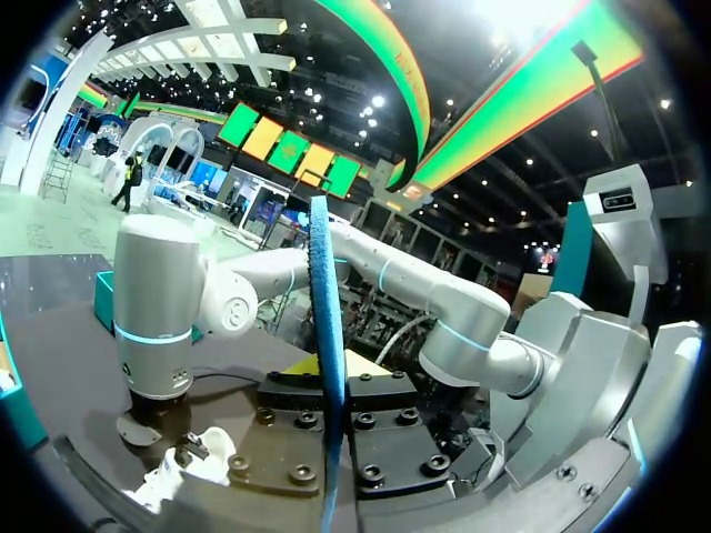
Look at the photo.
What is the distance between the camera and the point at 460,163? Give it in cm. 481.8 centimetres
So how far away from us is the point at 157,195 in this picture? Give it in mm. 4337 millimetres
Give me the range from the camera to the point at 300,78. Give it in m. 4.579 metres
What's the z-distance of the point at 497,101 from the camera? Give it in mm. 2709 millimetres
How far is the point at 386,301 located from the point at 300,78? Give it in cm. 590.5 centimetres
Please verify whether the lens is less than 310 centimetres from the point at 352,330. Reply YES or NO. YES
